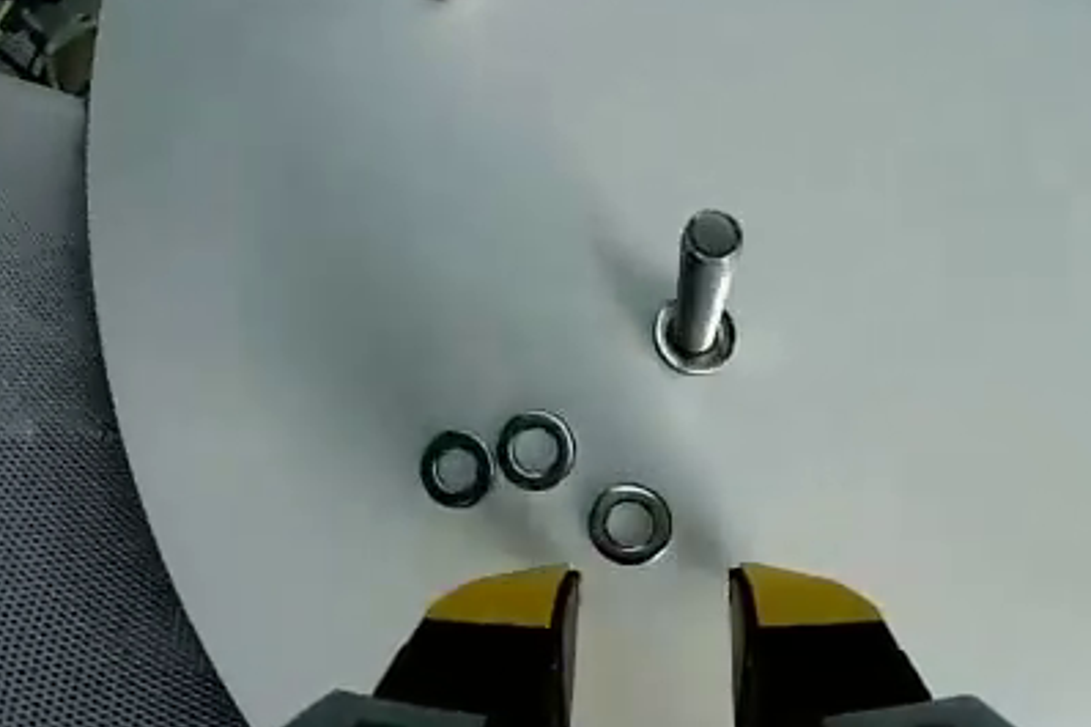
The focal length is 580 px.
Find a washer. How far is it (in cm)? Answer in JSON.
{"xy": [549, 423], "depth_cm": 13.6}
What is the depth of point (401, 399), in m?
0.141
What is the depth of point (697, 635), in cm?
12.0
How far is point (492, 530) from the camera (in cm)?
13.0
